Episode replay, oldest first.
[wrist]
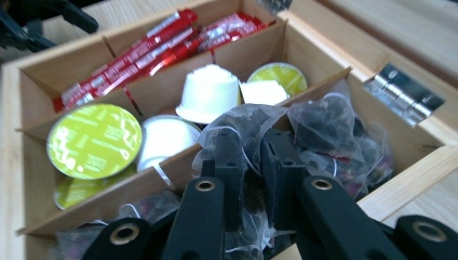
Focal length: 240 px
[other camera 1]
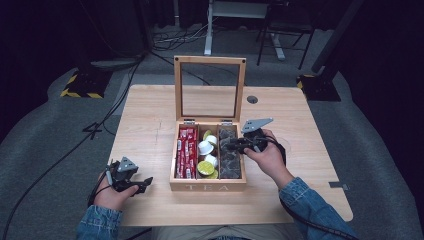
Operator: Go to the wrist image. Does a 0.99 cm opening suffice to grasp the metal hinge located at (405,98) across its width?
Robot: no
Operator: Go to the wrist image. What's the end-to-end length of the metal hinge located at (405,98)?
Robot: 3.7 cm
